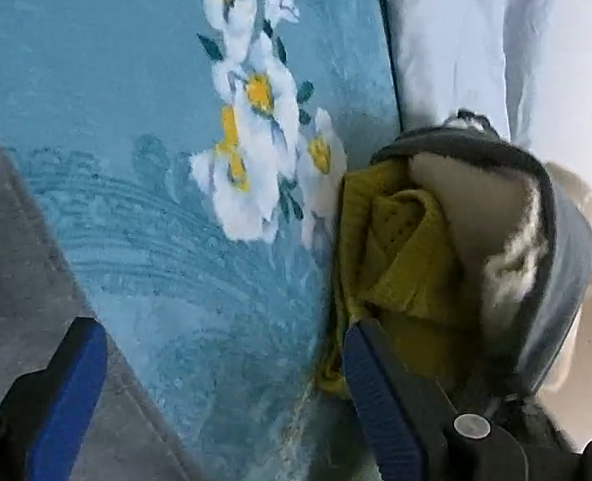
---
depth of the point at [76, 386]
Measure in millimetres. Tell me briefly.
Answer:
Roughly 94 mm.
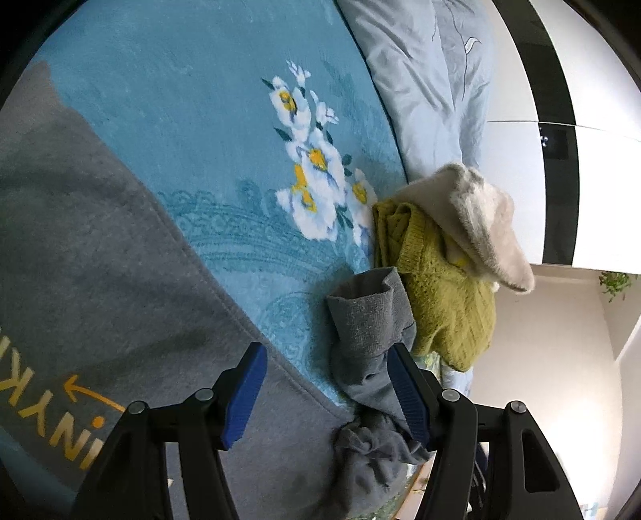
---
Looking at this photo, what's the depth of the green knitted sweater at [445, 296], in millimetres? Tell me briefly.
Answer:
284 mm, roughly.
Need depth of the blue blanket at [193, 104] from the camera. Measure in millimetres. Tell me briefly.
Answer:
I'd estimate 113 mm.
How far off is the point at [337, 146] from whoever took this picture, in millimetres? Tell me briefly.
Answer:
231 mm or so.
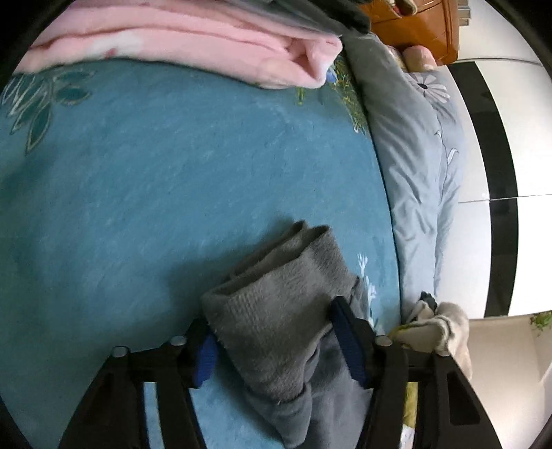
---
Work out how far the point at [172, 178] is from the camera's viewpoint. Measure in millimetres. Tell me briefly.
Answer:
Around 98 mm.
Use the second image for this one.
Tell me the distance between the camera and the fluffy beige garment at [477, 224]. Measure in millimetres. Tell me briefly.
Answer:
About 212 mm.
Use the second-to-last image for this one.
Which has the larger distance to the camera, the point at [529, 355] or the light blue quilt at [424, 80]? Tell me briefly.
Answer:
Farther: the point at [529, 355]
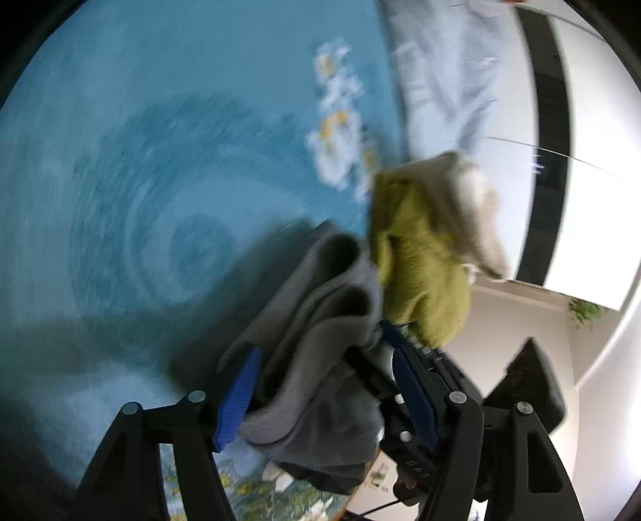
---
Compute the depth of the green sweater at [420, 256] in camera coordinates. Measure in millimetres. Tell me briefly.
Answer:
The camera is 310 mm from the green sweater at [420, 256].
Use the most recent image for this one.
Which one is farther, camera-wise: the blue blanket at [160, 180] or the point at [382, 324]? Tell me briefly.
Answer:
Probably the point at [382, 324].
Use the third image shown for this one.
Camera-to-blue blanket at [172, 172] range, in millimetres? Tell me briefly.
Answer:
About 98 mm.
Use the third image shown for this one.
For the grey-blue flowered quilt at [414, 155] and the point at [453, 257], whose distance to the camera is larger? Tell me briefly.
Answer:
I'd go with the point at [453, 257].
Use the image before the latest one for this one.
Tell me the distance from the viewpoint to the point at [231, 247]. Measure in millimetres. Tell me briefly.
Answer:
Roughly 123 mm from the viewpoint.
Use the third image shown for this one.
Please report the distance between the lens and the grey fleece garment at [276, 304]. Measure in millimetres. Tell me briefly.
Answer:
The depth is 105 mm.
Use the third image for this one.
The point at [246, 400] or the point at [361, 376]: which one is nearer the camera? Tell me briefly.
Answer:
I'd say the point at [361, 376].
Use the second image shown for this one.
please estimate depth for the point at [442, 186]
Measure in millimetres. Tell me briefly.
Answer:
It's 226 mm away.
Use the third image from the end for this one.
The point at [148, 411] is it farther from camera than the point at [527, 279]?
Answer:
No.
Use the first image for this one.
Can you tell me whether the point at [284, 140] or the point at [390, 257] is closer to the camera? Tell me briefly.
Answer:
The point at [284, 140] is nearer the lens.
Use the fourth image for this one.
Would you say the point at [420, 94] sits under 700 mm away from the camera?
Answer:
Yes.
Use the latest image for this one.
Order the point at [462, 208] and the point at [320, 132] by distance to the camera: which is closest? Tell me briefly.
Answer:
the point at [320, 132]
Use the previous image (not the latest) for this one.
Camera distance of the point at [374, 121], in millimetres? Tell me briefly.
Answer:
I'd estimate 355 mm.
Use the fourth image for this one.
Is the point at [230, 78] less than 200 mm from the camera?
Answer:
Yes.
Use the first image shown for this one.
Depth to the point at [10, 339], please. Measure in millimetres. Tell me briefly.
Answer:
The point at [10, 339] sits about 140 mm away.
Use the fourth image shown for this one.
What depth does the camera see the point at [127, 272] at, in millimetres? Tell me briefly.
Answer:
The camera is 93 mm from the point at [127, 272].
